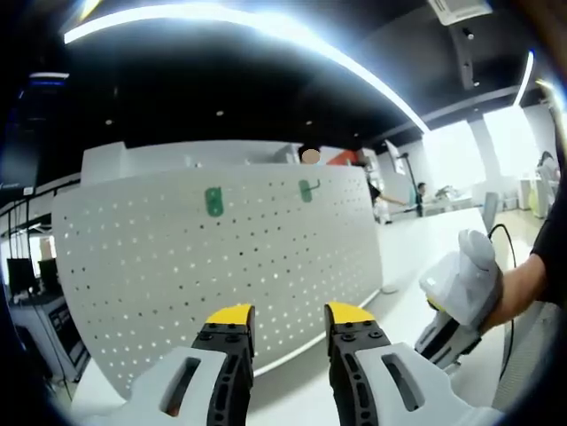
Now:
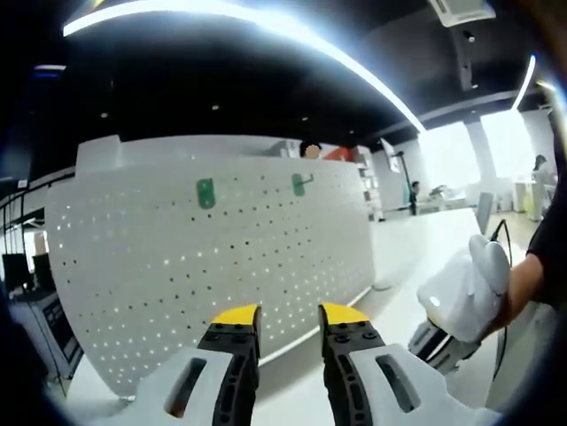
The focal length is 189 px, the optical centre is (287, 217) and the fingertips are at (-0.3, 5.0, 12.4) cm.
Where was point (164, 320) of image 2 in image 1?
[173, 327]
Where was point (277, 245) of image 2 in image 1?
[286, 251]
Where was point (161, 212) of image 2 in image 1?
[170, 221]
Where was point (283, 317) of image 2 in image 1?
[291, 322]
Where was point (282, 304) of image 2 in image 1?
[291, 309]
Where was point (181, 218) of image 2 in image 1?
[189, 227]
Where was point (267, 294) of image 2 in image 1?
[276, 299]
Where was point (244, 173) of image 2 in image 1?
[252, 180]
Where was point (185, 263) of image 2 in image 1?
[194, 270]
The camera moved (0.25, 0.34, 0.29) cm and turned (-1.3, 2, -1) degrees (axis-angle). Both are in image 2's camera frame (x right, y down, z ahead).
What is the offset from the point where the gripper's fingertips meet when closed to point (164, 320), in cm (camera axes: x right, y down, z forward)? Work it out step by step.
In image 1: (173, 327)
Lens distortion: too large to triangulate
Depth ≈ 19.7 cm
Right of the camera ≈ -17.6 cm
Down from the camera ≈ 14.8 cm
Offset = (right, down, depth) - fingertips = (-17.6, 14.8, 19.7) - (-0.3, 5.0, 12.4) = (-17.3, 9.8, 7.3) cm
Would closing now pinch that exact spot? no
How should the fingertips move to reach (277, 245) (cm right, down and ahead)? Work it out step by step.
In image 1: (286, 251)
Lens distortion: small
With the camera's turn undone = (286, 251) rotated by (1.3, -2, 1) degrees = (279, 247)
Disparity in x = 279 - 277 = 2 px, too small to triangulate
Depth ≈ 32.5 cm
Right of the camera = (x - centre x) × depth / focal length = (277 - 287) × 32.5 / 189 = -1.7 cm
Down from the camera = (y - centre y) × depth / focal length = (245 - 217) × 32.5 / 189 = 4.8 cm
Offset = (right, down, depth) - fingertips = (-1.7, 4.8, 32.5) - (-0.3, 5.0, 12.4) = (-1.4, -0.2, 20.1) cm
Would closing now pinch that exact spot? no
